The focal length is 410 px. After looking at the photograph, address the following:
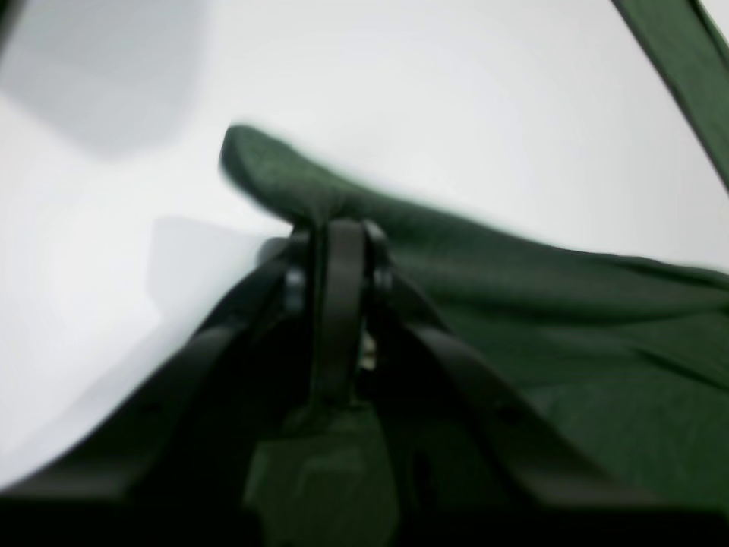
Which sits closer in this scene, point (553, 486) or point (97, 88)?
point (553, 486)

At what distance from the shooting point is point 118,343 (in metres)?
0.160

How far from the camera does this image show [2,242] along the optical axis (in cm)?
15.2

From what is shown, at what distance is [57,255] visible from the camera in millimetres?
158

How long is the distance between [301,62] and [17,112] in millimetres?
129

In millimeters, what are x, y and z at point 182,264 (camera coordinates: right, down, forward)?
(-79, -4, 173)

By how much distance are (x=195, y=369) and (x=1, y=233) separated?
0.147 metres

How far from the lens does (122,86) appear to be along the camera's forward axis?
0.585 feet

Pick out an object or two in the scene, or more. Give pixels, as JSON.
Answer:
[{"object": "shirt", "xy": [601, 341]}]

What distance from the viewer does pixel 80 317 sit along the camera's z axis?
0.517ft

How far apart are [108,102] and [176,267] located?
0.261ft

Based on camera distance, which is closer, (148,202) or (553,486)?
(553,486)

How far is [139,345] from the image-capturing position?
0.162m

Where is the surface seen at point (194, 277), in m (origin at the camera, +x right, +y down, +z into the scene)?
(-0.073, 0.002, 0.174)

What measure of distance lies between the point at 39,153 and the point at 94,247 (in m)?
0.045

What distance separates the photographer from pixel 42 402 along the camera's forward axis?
0.482 ft

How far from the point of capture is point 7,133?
0.160 metres
